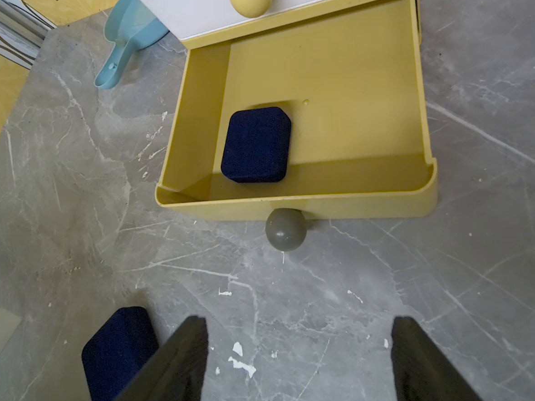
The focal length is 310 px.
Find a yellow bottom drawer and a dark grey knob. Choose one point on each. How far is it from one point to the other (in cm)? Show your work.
Yellow bottom drawer: at (334, 66), depth ≈ 27.6 cm
Dark grey knob: at (285, 223), depth ≈ 20.1 cm
Gap across the image ≈ 12.4 cm
Depth gap = 27.6 − 20.1 = 7.5 cm
Distance = √(gap across the image² + depth gap²) = √(12.4² + 7.5²) = 14.5 cm
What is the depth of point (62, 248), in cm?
33.7
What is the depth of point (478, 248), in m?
0.188
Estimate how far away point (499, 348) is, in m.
0.168
